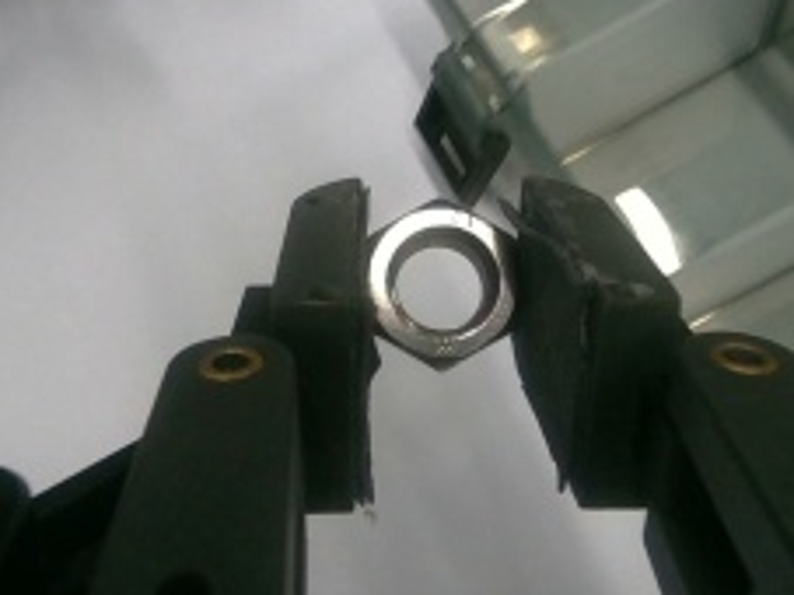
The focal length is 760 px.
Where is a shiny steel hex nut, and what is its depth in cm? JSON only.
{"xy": [442, 229], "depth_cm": 9.6}
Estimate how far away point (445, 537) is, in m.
0.164
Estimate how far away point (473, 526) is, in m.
0.163
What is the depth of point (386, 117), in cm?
20.3
